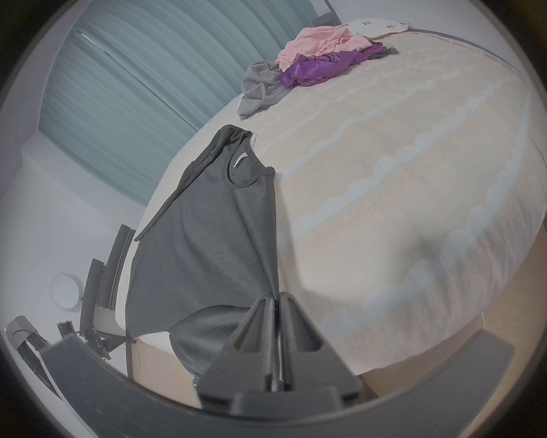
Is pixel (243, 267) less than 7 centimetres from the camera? No
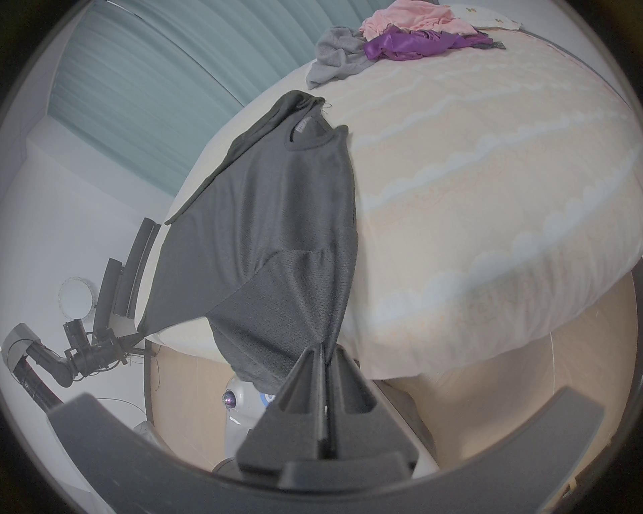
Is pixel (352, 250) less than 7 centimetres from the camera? No
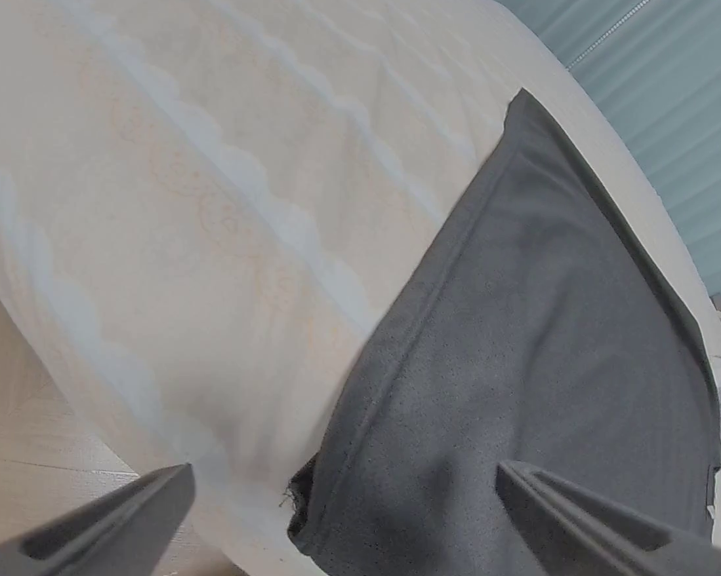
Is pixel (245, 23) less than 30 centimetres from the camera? Yes
